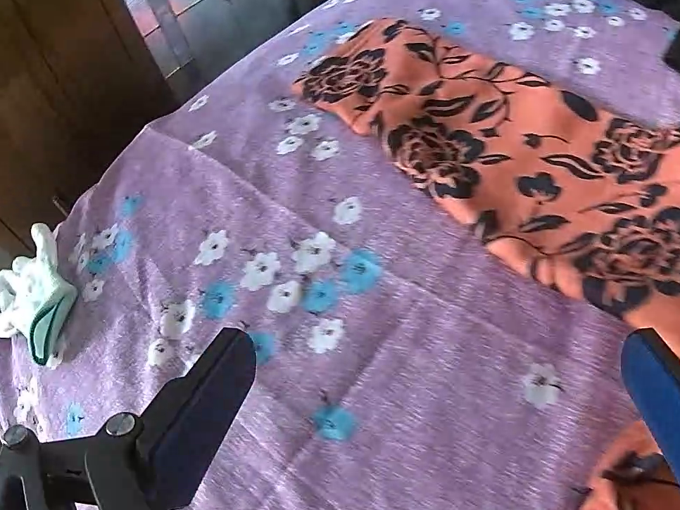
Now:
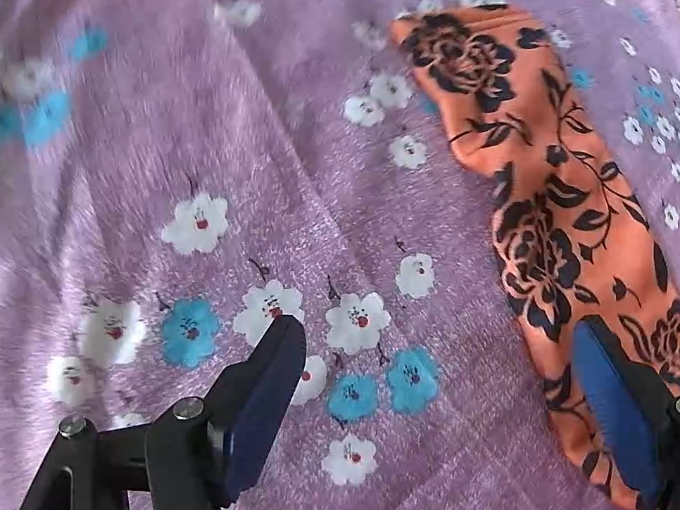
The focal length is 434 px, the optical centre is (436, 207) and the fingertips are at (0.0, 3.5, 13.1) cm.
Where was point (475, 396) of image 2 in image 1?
[415, 264]
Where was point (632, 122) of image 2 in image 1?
[518, 26]
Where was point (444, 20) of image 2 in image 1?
[325, 64]
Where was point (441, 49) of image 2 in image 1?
[326, 82]
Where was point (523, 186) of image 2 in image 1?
[395, 119]
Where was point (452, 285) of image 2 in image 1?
[377, 205]
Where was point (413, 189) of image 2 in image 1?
[334, 167]
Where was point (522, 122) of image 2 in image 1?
[398, 85]
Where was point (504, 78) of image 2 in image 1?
[381, 68]
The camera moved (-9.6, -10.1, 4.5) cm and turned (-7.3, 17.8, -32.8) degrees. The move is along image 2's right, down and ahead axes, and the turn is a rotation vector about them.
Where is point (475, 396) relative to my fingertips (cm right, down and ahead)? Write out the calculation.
Match in image 1: (415, 264)
Lens distortion: noticeable, but triangulation still works here
Corrected for the turn = (415, 264) rotated by (7.3, -17.8, 32.8) degrees = (267, 152)
Disparity in y = 152 − 396 = -244 px
Pixels from centre = 152 − 207 = -55 px
Depth = (focal length × move down − pixels from centre × move ahead) ÷ disparity = (434 × (-10.1) − (-55) × 4.5) ÷ (-244) = (-4383.4 − (-247.5)) ÷ (-244) = -4135.9 ÷ (-244) = 17.0 cm
Right of the camera ≈ 1.7 cm
Down from the camera ≈ 7.9 cm
Offset = (right, down, depth) − fingertips = (1.7, 7.9, 17.0) − (0.0, 3.5, 13.1) = (1.7, 4.4, 3.9) cm
Between the fingers? no
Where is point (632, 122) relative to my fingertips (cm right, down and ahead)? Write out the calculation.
Match in image 1: (518, 26)
Lens distortion: noticeable, but triangulation still works here
Corrected for the turn = (518, 26) rotated by (7.3, -17.8, 32.8) degrees = (491, 8)
Disparity in x = 491 − 632 = -141 px
Pixels from centre = 491 − 436 = 55 px
Depth = (focal length × move right − pixels from centre × move ahead) ÷ disparity = (434 × (-9.6) − 55 × 4.5) ÷ (-141) = (-4166.4 − 247.5) ÷ (-141) = -4413.9 ÷ (-141) = 31.3 cm
Right of the camera ≈ 15.5 cm
Down from the camera ≈ -6.8 cm
Offset = (right, down, depth) − fingertips = (15.5, -6.8, 31.3) − (0.0, 3.5, 13.1) = (15.5, -10.3, 18.2) cm
Between the fingers? no
